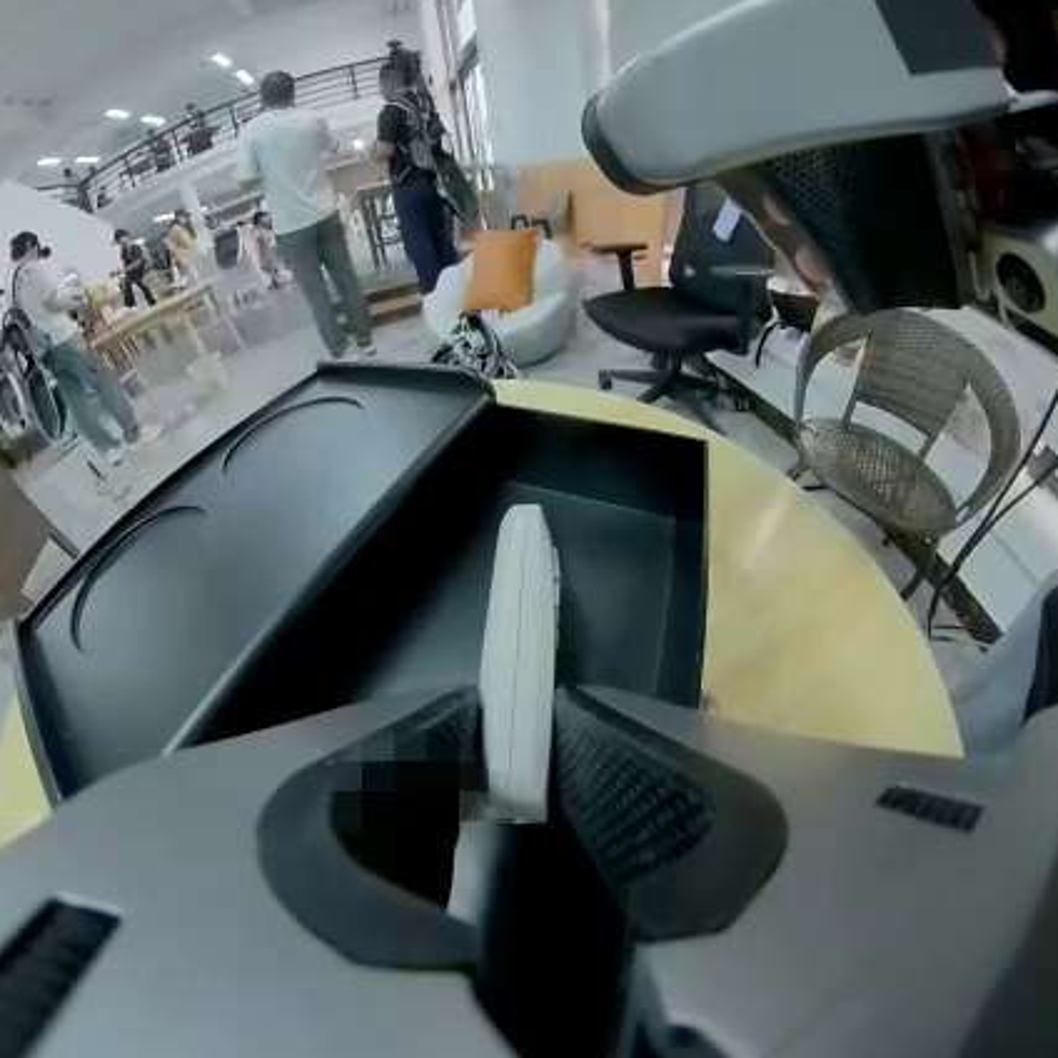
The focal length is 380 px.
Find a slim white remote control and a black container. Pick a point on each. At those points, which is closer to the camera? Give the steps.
Slim white remote control: at (517, 632), depth ≈ 10.3 cm
Black container: at (597, 527), depth ≈ 21.1 cm
Depths: 10.3 < 21.1
Answer: slim white remote control
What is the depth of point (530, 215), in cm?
252.6
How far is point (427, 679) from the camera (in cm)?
16.1
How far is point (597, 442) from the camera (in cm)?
19.8
